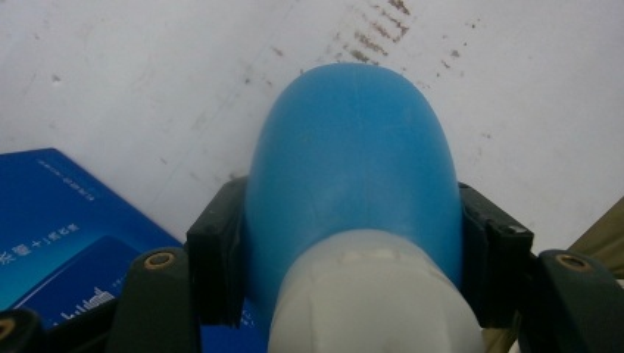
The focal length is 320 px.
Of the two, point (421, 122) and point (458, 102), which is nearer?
point (421, 122)

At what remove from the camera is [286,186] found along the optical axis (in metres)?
0.080

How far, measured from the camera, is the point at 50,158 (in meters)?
0.243

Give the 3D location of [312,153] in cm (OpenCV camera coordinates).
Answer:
(0.0, -0.6, 8.0)

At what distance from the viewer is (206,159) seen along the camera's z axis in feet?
0.846

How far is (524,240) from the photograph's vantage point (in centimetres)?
7.2

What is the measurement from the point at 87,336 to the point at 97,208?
0.206 meters

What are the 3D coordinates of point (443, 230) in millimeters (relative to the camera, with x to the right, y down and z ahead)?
(34, 14, 82)

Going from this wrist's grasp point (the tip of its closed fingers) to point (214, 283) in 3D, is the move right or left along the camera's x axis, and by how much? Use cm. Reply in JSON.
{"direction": "left", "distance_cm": 3.3}

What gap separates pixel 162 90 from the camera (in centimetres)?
24.7

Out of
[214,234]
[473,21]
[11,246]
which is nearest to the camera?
[214,234]

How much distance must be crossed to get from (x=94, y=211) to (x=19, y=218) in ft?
0.157

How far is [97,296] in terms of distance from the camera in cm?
18.0

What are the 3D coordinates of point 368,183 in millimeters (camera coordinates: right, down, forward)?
(13, 1, 77)

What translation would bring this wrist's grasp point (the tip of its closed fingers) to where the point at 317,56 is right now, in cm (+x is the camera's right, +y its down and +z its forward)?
(-0.6, -9.8, 12.7)

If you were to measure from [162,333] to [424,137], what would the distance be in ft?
0.247

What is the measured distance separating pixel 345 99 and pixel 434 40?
188mm

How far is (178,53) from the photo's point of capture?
0.242 meters

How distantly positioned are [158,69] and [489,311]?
0.851 ft

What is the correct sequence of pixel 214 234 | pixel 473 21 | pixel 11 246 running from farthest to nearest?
pixel 473 21 > pixel 11 246 > pixel 214 234

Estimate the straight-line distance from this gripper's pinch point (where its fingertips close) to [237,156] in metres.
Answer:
0.161

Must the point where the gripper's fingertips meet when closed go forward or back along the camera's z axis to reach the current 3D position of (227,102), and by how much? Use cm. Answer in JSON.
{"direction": "forward", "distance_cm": 13.5}

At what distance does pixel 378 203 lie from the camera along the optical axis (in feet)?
0.248

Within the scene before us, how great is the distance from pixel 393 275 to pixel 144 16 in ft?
0.874

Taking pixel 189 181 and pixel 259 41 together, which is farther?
pixel 189 181

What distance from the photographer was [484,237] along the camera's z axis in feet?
0.254
